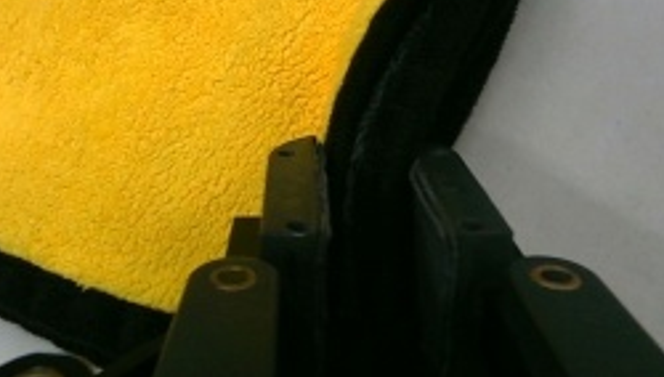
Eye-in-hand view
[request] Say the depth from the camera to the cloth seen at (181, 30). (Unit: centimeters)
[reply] 13.9 cm
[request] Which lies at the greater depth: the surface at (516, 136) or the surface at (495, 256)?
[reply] The surface at (516, 136)
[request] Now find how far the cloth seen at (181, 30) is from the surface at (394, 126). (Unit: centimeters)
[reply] 6.8 cm
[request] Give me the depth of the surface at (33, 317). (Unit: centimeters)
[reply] 10.8 cm
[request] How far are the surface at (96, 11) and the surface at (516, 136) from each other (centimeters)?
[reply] 11.3 cm
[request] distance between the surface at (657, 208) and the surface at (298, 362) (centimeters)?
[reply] 7.4 cm
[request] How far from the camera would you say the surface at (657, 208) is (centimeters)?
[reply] 11.0 cm
